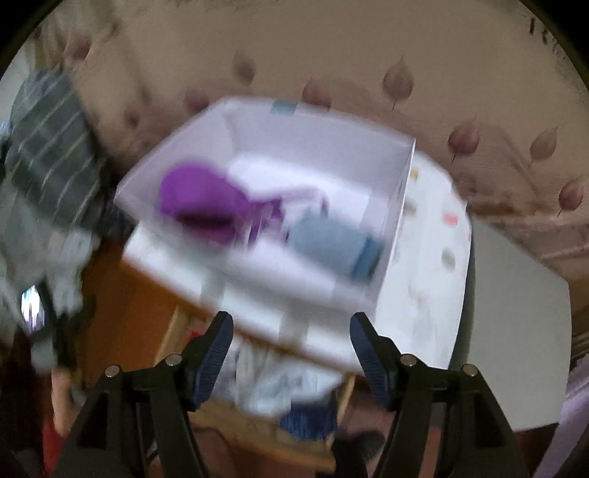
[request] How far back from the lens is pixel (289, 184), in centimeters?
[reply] 35.0 centimeters or so.
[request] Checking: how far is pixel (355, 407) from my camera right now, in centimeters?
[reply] 56.8 centimeters or so.
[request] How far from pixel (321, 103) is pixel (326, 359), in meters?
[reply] Best guess: 0.442 meters.
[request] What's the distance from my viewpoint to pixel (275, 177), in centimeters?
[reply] The depth is 35.9 centimeters.
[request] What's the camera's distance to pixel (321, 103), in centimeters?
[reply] 37.7 centimeters, roughly.
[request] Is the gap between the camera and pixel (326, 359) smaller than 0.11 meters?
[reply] no
